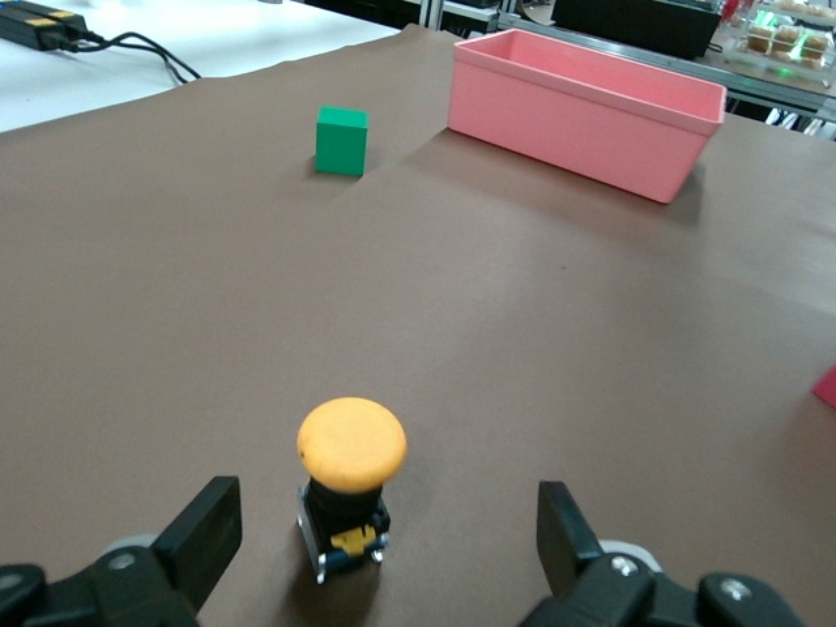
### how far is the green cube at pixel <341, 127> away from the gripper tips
Approximately 40.5 cm

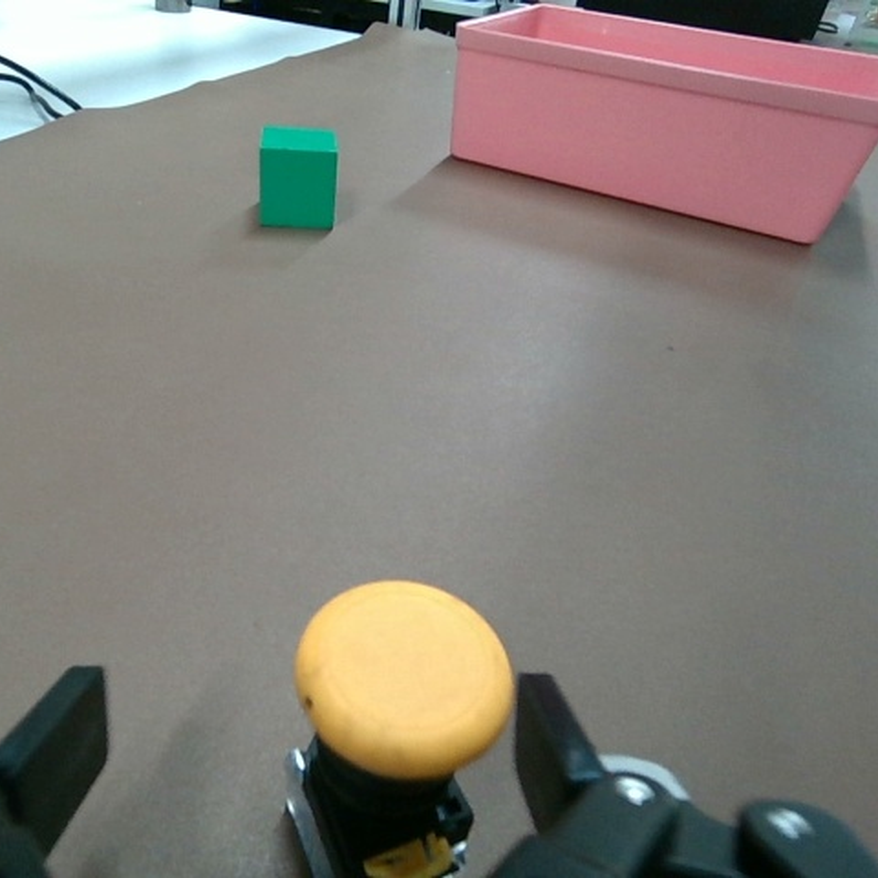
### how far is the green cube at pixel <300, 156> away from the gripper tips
Approximately 36.1 cm

